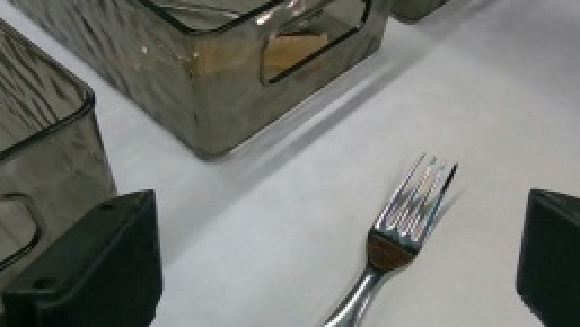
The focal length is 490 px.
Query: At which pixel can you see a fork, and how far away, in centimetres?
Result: (366, 296), 20.3 cm
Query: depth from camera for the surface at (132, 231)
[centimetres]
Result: ~8.4 cm
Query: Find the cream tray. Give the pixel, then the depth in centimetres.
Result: This image doesn't seem to have a cream tray in it.
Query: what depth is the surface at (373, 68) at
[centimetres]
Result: ~30.9 cm
